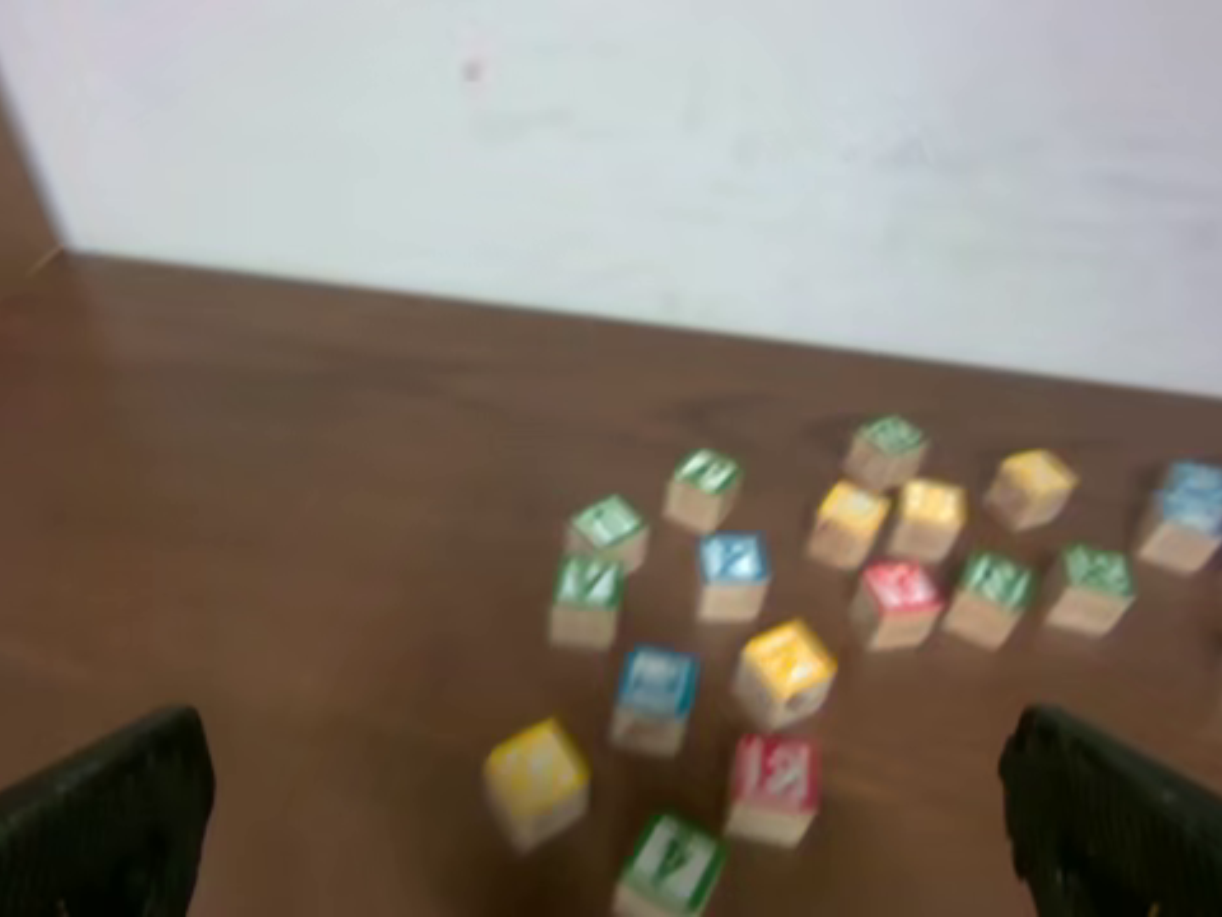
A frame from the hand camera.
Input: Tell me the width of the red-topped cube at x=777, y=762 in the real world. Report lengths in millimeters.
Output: 35
